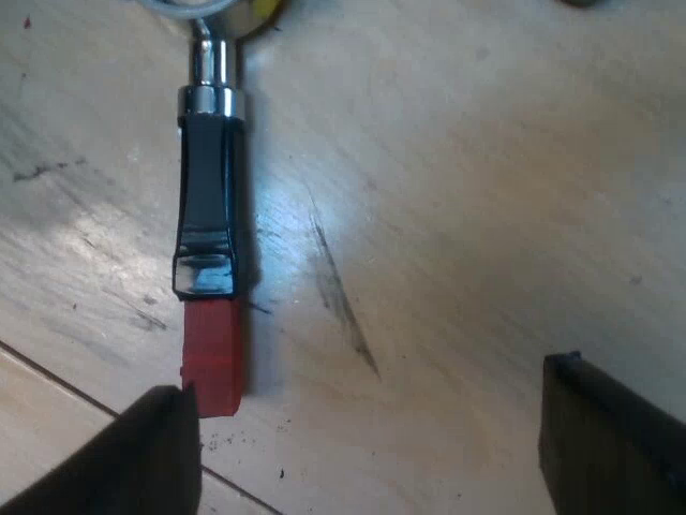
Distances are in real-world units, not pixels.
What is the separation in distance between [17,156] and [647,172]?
0.860 feet

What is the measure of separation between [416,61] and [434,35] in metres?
0.01

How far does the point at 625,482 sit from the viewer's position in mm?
92

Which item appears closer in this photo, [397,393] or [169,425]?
[169,425]

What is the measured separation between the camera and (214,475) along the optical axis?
0.938ft

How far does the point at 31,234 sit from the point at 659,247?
263mm

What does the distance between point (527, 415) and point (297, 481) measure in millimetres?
103

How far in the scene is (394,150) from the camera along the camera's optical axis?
27.3cm

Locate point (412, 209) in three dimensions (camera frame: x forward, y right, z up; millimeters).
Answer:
(274, 25, 25)

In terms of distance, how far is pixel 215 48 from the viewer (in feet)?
0.83

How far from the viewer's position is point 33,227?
0.918ft

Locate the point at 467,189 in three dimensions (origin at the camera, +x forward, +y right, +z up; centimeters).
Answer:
(27.3, 4.8, 3.3)

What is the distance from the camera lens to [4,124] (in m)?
0.28

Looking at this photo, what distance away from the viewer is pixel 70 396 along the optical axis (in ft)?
0.94

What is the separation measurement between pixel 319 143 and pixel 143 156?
74 mm

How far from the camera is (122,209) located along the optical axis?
278 millimetres

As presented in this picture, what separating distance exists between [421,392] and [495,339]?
0.04 meters

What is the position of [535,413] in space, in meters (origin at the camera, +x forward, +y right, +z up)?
(0.280, 0.078, -0.061)

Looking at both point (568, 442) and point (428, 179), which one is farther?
point (428, 179)

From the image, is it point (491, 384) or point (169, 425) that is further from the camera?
point (491, 384)

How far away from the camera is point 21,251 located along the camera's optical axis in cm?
28.1
